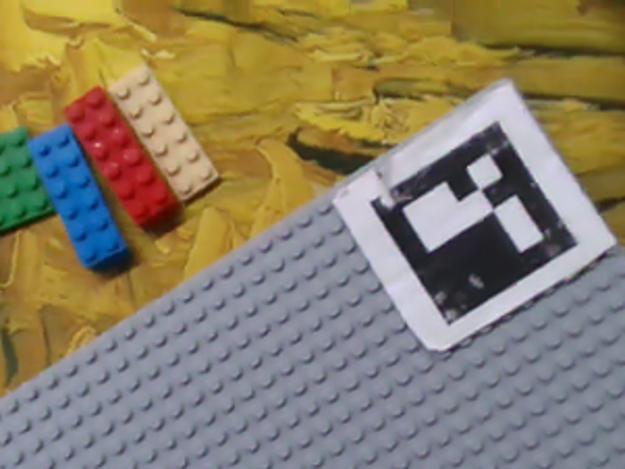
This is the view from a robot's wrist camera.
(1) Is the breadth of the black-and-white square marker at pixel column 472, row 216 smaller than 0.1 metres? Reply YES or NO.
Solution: YES
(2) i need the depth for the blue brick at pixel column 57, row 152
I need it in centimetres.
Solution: ~31.6 centimetres
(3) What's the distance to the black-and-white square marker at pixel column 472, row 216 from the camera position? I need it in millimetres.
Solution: ~309 millimetres
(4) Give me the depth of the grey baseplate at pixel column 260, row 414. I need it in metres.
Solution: ~0.314 metres
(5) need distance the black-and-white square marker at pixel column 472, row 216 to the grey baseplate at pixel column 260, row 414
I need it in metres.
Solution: ~0.096 metres
